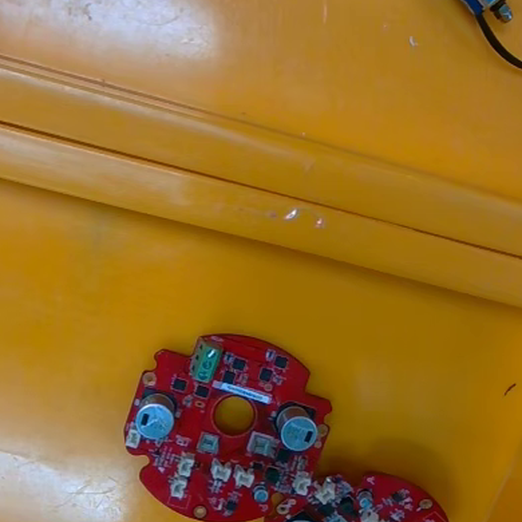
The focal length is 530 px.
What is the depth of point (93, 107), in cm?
15.2
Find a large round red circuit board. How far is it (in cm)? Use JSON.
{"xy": [194, 466], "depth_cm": 24.5}
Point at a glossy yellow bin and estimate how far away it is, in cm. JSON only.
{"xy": [113, 135], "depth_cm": 15.4}
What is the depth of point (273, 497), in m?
0.259
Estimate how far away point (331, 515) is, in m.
0.259
